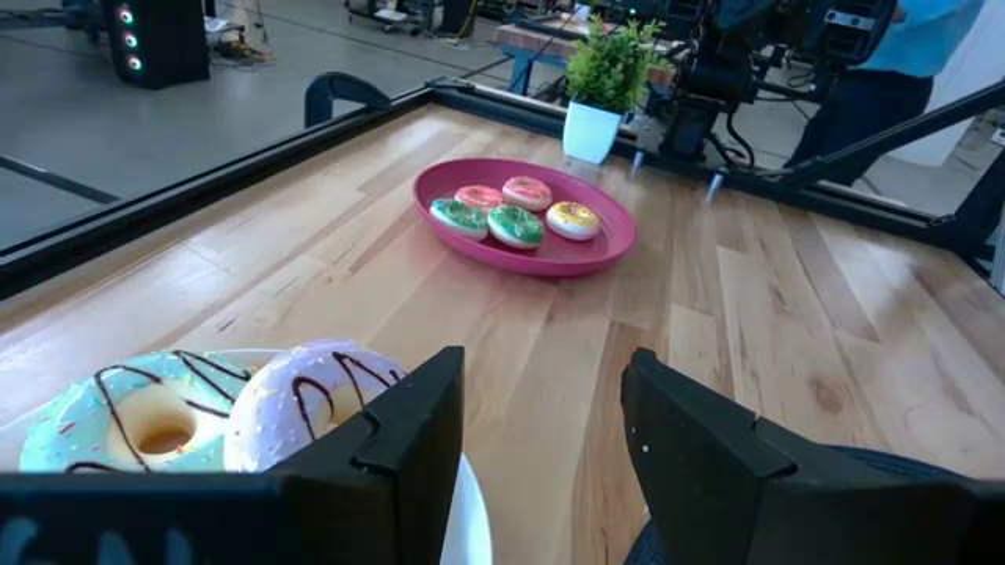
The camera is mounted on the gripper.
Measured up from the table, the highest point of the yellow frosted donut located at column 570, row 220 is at 0.9 inches.
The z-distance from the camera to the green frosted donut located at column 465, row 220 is 16.0 inches.
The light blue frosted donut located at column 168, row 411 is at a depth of 6.5 inches.
